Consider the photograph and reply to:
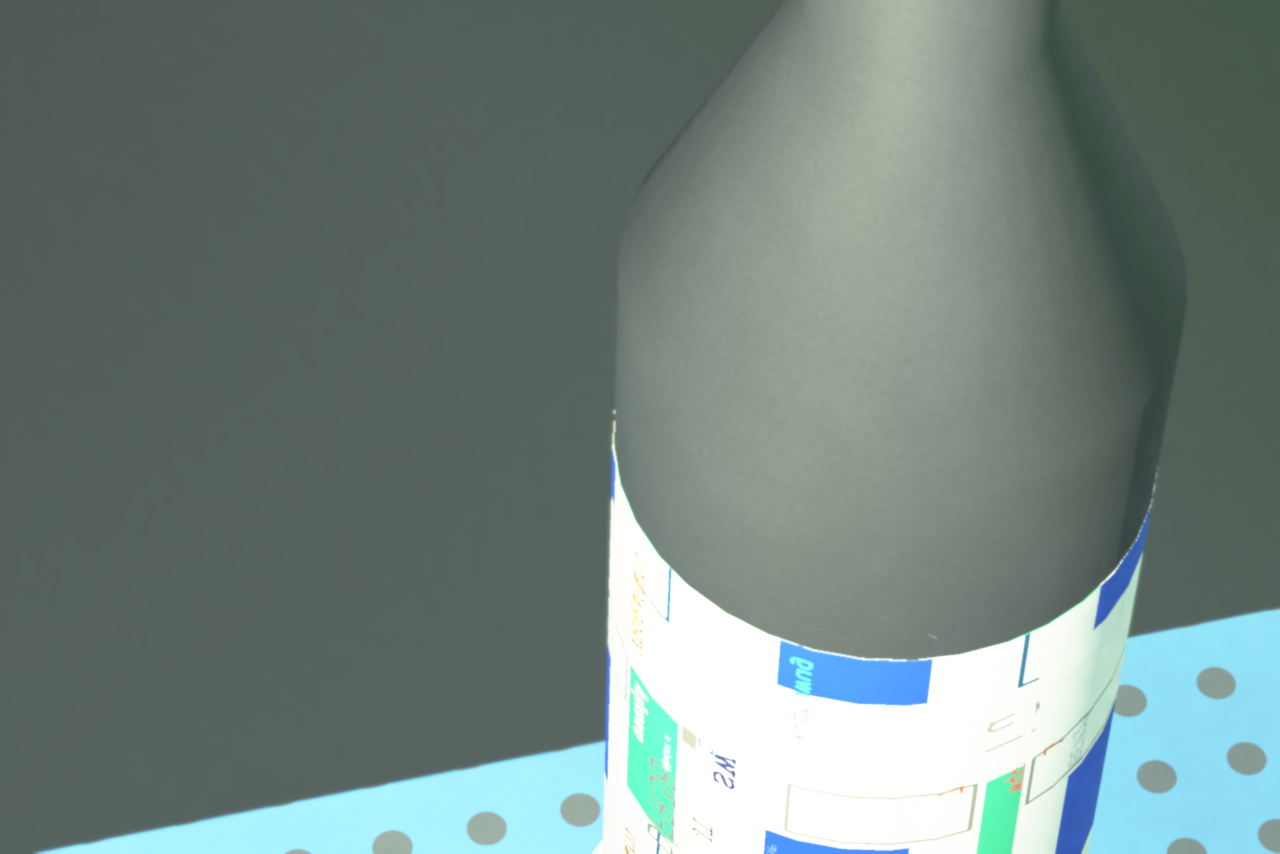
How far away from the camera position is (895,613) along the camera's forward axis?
1.928ft

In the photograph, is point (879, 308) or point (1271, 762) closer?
point (879, 308)

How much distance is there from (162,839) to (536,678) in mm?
921

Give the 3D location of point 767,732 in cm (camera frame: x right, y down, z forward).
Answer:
(1.8, 4.2, 61.5)

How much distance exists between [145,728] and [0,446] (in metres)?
0.172

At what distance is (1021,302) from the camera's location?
0.558 m

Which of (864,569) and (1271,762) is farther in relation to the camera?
(1271,762)

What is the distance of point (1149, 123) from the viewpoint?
2.155m

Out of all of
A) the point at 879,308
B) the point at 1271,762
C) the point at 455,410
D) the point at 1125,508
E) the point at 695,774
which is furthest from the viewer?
the point at 455,410

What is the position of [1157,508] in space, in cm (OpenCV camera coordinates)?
(23.4, 3.7, 200.8)

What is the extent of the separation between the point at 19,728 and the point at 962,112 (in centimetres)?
142.2

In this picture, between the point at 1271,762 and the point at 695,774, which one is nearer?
the point at 695,774

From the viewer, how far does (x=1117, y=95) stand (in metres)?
2.166

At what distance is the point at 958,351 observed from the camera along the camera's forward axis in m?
0.558

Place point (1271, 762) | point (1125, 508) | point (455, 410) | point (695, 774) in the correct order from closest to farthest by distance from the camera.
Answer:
1. point (1125, 508)
2. point (695, 774)
3. point (1271, 762)
4. point (455, 410)

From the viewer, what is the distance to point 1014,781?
2.061 ft

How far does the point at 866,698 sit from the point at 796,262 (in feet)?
0.244

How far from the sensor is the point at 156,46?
217.3 centimetres

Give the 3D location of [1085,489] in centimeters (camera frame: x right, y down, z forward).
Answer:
(5.8, 0.8, 58.0)

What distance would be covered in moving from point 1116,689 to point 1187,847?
1.282 feet

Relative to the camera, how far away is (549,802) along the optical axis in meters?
1.032

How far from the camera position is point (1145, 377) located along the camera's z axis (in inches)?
22.72
